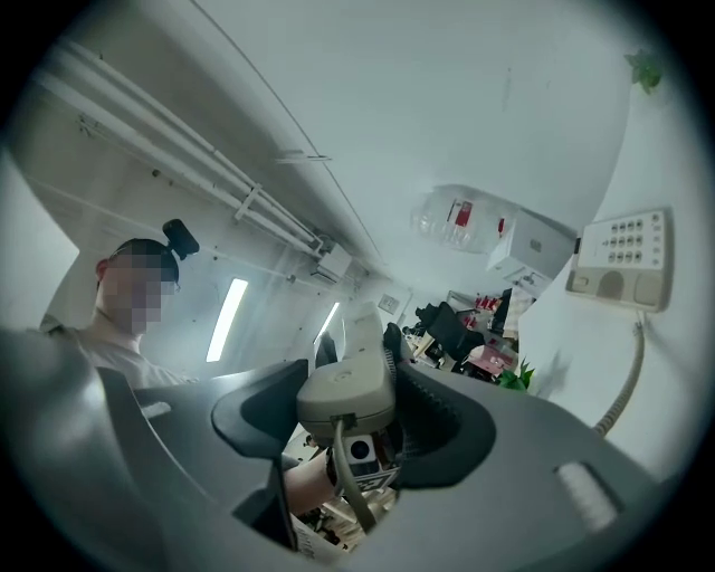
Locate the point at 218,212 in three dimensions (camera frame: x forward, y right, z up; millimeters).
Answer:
(1770, -1761, 888)

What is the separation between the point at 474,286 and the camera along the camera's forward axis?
1907mm

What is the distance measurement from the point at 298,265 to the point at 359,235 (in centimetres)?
127.3

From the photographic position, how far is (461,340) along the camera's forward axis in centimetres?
134.3

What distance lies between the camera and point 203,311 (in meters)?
2.026

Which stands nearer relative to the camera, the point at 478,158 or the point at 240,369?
the point at 478,158

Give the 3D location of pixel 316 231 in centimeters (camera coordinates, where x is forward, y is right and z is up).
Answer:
(298.6, -67.5, 89.9)

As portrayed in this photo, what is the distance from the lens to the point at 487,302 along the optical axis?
4.578ft

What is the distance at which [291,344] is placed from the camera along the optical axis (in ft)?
13.778

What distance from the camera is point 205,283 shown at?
1.939m

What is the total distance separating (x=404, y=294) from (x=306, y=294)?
279.4 centimetres

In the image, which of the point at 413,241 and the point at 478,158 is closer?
the point at 478,158

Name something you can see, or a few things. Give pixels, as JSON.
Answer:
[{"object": "cord", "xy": [628, 387]}]

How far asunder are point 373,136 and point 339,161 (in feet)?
1.343

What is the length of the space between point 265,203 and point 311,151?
72.9cm

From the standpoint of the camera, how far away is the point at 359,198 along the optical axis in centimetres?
144.8

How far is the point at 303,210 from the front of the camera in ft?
8.503

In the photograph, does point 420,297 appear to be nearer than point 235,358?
No
